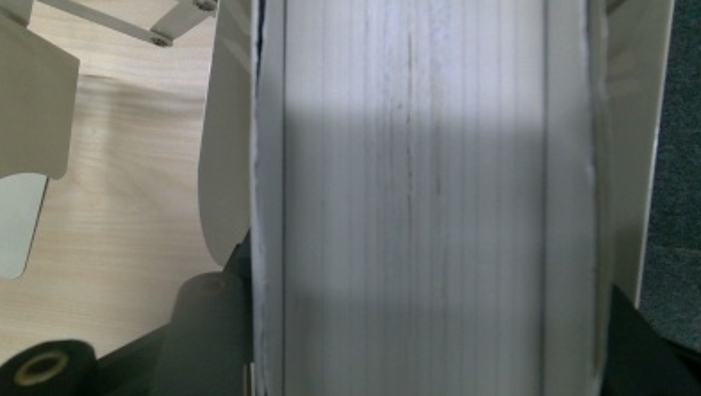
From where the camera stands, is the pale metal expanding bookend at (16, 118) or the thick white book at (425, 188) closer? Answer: the thick white book
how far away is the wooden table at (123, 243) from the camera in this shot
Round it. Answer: 25 cm
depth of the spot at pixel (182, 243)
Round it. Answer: 25 cm
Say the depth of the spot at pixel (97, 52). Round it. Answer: 25 cm
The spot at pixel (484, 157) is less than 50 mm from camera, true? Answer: no
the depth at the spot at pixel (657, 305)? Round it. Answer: 94 cm
